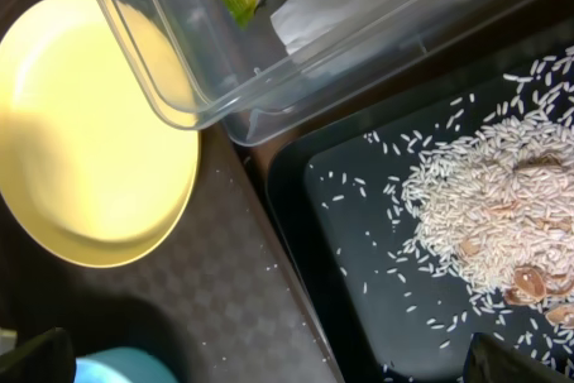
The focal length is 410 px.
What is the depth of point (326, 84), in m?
0.232
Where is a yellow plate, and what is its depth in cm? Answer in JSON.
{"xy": [95, 166], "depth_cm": 30.4}
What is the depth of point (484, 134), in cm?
21.2
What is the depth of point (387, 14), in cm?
19.5
